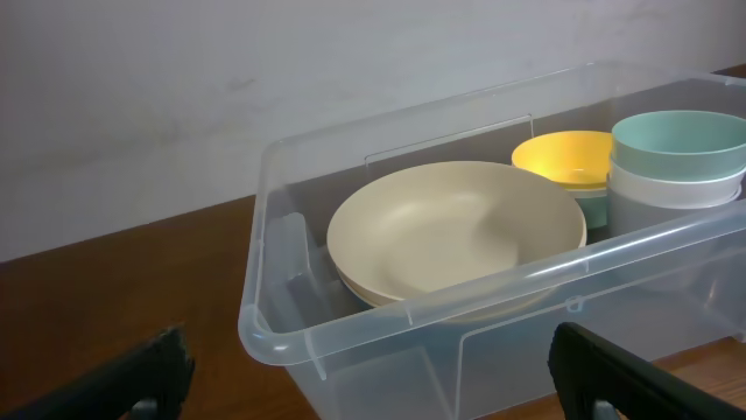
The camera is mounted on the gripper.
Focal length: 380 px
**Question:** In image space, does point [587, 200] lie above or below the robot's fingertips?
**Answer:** above

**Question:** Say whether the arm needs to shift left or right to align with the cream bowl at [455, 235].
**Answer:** right

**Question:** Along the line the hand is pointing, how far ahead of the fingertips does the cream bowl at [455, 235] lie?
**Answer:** 249 mm

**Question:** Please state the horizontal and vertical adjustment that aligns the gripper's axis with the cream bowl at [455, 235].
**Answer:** right by 78 mm; down by 111 mm

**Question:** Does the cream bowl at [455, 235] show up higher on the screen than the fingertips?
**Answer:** yes

